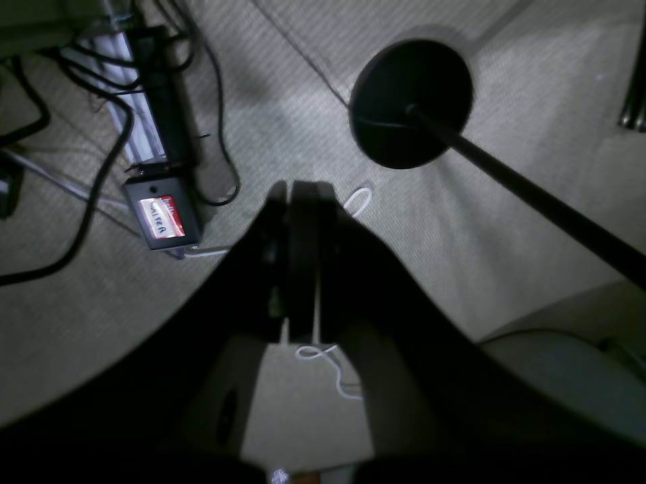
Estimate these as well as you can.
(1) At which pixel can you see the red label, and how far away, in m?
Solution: (162, 218), 0.60m
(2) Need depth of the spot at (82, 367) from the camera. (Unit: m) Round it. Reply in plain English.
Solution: Roughly 0.87m.
